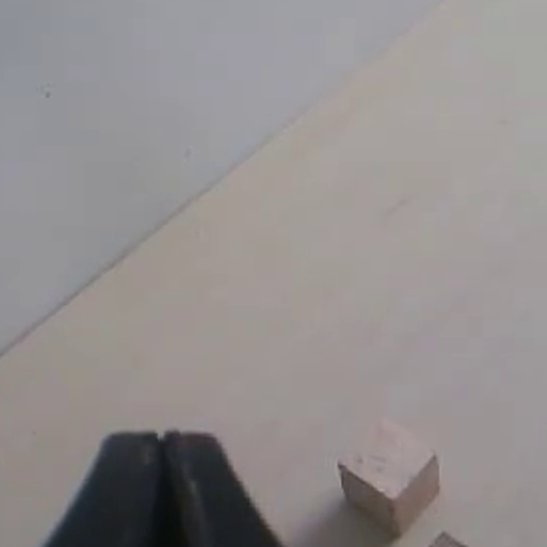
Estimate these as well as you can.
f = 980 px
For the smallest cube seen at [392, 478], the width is 0.048 metres.
